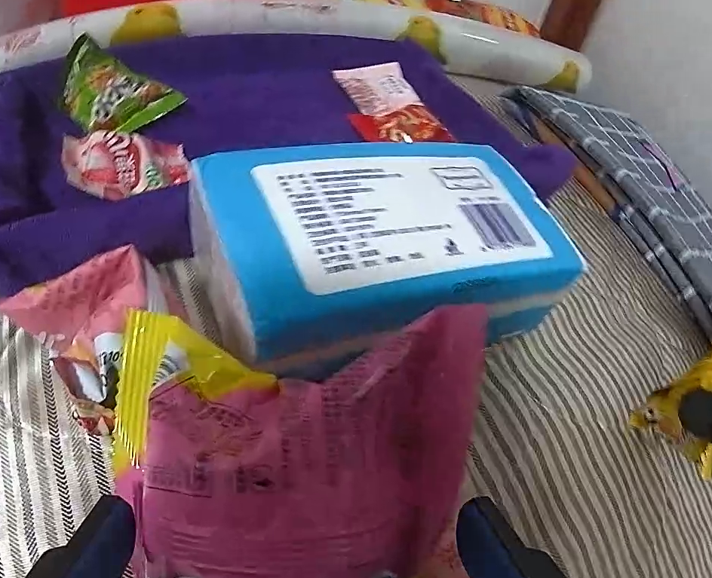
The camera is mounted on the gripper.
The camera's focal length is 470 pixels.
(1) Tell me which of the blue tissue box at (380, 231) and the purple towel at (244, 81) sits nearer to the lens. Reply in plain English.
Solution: I'd say the blue tissue box.
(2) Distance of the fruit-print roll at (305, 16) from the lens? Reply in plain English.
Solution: Its depth is about 34.4 cm.
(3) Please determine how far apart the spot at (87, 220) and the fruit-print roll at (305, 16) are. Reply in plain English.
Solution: My estimate is 27.9 cm.
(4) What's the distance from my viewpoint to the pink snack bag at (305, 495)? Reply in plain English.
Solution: Close to 8.4 cm.
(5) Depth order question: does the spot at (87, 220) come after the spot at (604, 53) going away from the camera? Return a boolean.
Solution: false
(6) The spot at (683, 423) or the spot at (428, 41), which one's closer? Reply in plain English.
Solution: The spot at (683, 423) is in front.
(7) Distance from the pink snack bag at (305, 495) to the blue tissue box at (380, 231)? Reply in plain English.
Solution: Straight line: 10.1 cm.
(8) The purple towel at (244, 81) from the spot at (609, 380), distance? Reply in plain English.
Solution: Straight line: 32.6 cm.
